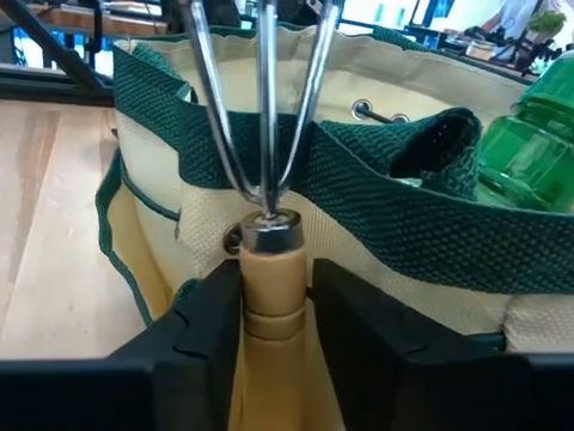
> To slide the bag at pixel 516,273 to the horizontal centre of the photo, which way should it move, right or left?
Left
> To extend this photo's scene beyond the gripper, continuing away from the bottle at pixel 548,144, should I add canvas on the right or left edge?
Left
